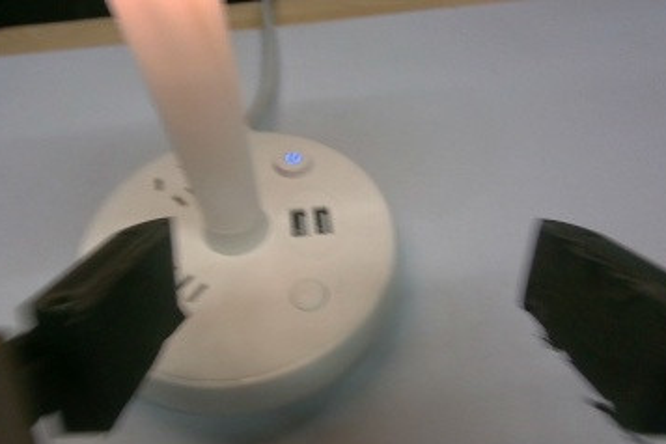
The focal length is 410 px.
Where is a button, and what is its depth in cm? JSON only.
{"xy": [308, 291], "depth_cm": 13.3}
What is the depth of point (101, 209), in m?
0.16
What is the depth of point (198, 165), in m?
0.11
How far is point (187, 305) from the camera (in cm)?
13.1
